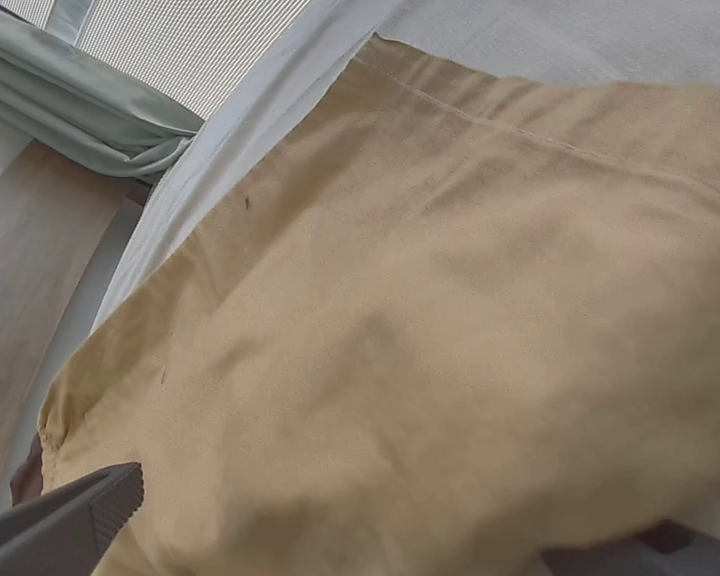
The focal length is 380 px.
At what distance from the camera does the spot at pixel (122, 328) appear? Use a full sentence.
Along the camera's viewing axis, the spot at pixel (122, 328) is 0.267 m out.
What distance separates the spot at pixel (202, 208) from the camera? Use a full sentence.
The depth at the spot at pixel (202, 208) is 0.436 m.
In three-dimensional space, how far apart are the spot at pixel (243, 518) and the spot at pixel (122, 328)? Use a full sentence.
Between the spot at pixel (243, 518) and the spot at pixel (122, 328), the distance is 0.243 m.
